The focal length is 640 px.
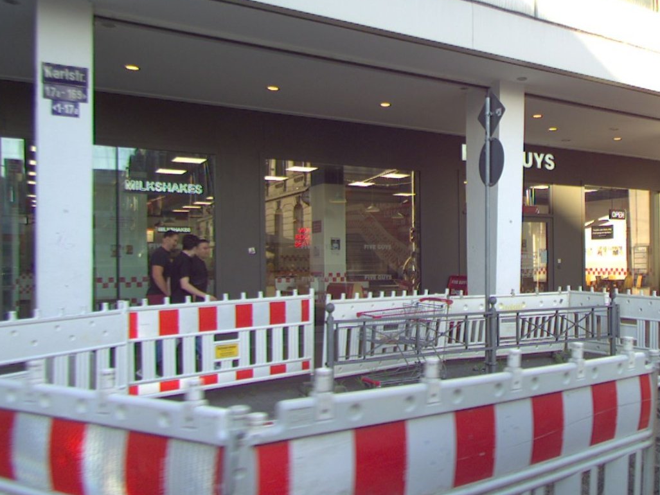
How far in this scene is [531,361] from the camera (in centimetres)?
913

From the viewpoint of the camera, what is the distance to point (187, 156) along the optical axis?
1119 centimetres

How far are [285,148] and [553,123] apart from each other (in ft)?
17.5

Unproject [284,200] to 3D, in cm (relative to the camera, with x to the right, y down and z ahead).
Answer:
(-133, -138, 2013)

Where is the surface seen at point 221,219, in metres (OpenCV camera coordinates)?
(-1.80, -0.46, 11.34)

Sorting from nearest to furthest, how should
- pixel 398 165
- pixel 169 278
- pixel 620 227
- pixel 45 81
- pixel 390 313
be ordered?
1. pixel 45 81
2. pixel 390 313
3. pixel 169 278
4. pixel 398 165
5. pixel 620 227

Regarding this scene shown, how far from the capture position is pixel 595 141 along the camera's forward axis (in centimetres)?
1418

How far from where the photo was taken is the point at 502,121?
941 centimetres

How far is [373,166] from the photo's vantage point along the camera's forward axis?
496 inches

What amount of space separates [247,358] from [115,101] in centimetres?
442

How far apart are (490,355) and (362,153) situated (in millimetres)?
5795

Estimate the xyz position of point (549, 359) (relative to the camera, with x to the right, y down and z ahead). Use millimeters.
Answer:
(3314, 1621, 9252)

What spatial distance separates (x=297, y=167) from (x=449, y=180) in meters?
3.37

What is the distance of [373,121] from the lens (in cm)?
1245

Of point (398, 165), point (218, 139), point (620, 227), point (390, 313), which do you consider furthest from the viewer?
point (620, 227)

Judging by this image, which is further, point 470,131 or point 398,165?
point 398,165

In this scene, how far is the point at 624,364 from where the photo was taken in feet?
28.2

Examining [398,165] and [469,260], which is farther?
[398,165]

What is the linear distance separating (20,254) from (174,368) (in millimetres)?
20510

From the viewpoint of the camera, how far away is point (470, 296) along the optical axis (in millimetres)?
8915

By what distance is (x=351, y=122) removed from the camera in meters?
12.4

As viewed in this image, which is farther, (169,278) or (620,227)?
(620,227)

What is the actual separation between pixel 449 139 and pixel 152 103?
587 centimetres
